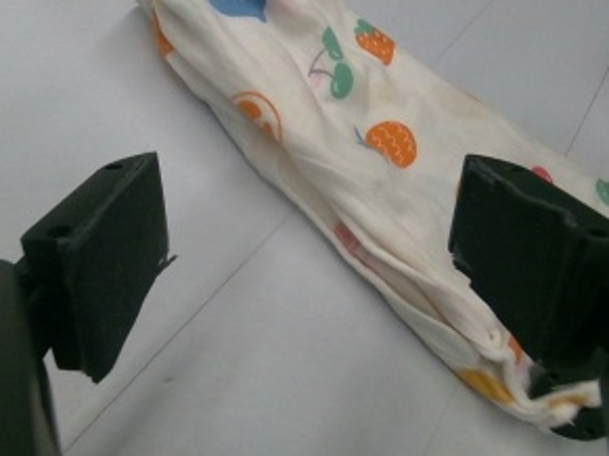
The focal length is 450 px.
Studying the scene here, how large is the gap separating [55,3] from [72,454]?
184mm

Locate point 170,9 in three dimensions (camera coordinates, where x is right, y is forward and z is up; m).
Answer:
(-0.053, 0.175, 0.087)

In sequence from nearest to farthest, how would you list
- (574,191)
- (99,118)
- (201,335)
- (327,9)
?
1. (201,335)
2. (99,118)
3. (327,9)
4. (574,191)

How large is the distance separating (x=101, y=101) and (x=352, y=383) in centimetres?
14.6

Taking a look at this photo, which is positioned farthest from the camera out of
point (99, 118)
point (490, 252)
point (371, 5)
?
point (371, 5)

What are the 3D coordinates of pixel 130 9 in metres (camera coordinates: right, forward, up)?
(-0.081, 0.206, 0.102)

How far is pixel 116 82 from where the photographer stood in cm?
18.4

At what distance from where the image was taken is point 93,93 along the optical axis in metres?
0.178

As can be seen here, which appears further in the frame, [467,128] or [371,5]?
[371,5]

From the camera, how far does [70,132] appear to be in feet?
0.545

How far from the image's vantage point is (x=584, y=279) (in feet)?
0.263

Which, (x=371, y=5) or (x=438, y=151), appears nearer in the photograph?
(x=438, y=151)

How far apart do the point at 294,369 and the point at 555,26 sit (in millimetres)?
314

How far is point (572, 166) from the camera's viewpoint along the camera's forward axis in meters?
0.257

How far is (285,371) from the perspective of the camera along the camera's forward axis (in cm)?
15.4

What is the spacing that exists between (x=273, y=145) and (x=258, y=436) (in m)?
0.105

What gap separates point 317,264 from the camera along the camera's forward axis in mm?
178

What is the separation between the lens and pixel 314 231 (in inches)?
7.28

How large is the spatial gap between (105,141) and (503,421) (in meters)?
0.185

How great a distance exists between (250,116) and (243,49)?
0.086 feet

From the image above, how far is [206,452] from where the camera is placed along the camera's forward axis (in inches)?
5.26

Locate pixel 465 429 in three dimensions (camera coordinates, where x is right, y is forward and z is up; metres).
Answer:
(0.058, 0.167, -0.073)

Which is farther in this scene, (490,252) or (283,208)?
(283,208)
